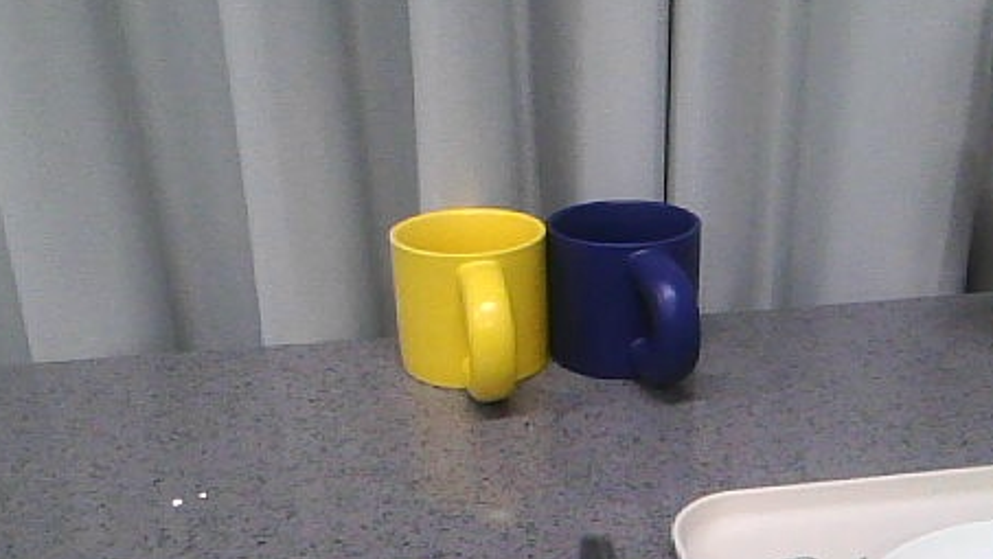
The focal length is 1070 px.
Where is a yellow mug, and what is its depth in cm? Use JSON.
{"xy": [470, 266], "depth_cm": 56.5}
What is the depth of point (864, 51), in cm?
64.2
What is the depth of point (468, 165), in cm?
64.2
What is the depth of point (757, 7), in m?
0.624
